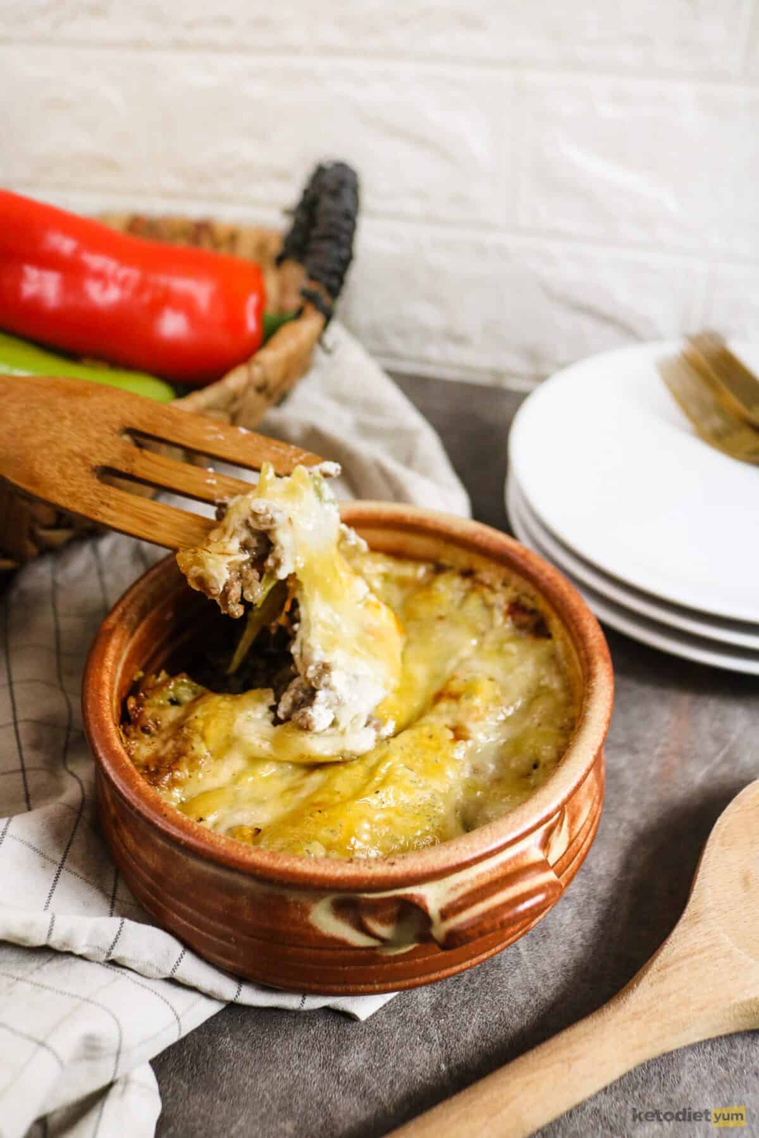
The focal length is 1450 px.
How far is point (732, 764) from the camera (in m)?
0.529
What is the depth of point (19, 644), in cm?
56.6
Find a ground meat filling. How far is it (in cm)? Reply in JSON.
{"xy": [304, 599], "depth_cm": 47.4}
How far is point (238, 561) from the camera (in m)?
0.459
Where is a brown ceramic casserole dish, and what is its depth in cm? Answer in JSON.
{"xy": [347, 893], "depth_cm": 40.2}
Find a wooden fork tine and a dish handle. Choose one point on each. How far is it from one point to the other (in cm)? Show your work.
Wooden fork tine: at (212, 437), depth ≈ 50.3 cm
Dish handle: at (468, 900), depth ≈ 40.6 cm
Difference across the image ≈ 16.2 cm
Depth difference = 50.3 - 40.6 = 9.7 cm
Straight-line distance = √(difference across the image² + depth difference²) = √(16.2² + 9.7²) = 18.9 cm
